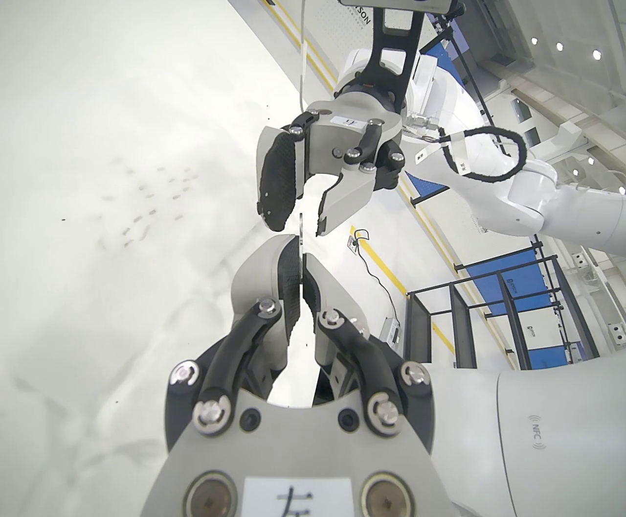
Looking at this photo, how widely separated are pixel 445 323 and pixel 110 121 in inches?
139.43

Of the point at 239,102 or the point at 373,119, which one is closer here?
the point at 373,119

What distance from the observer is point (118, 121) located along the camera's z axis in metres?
0.209

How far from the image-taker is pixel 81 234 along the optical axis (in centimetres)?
16.7

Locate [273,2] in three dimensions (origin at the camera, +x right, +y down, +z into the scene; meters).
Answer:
(-0.309, -2.575, 2.173)

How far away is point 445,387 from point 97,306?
0.430 metres

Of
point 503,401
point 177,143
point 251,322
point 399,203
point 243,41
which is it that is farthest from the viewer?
point 399,203

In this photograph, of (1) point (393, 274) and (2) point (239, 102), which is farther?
(1) point (393, 274)

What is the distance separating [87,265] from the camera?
0.542 ft

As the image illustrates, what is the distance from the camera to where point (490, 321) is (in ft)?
13.783

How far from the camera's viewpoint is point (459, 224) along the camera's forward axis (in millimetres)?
3459

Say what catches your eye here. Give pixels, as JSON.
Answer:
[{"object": "small silver key", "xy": [301, 229]}]

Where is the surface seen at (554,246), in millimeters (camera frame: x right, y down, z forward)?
(3830, -178, 3324)

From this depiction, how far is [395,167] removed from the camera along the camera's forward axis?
14.9 cm

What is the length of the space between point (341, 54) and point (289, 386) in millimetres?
3177

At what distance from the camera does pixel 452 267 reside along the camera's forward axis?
3.789 metres

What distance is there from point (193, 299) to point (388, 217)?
253.0cm

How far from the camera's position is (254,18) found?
1.851m
